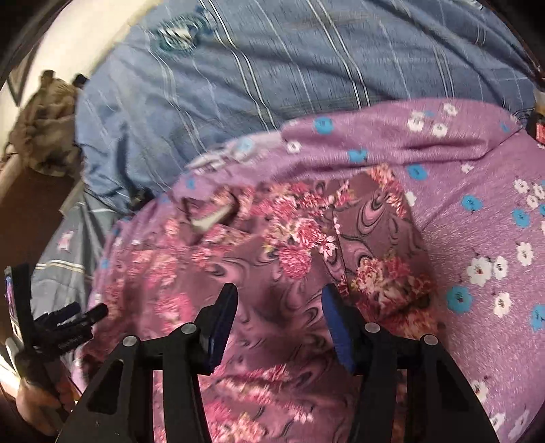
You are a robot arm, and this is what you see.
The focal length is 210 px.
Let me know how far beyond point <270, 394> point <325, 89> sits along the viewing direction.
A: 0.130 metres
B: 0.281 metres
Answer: A
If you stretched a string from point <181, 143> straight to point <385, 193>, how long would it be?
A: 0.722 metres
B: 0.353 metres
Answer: B
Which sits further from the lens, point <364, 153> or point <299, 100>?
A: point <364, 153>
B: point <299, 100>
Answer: B
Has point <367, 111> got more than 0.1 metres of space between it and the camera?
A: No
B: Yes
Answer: B
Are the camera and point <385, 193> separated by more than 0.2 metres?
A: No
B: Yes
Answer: A
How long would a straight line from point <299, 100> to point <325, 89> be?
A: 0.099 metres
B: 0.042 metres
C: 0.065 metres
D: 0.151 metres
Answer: B
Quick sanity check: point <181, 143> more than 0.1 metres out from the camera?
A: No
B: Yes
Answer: B
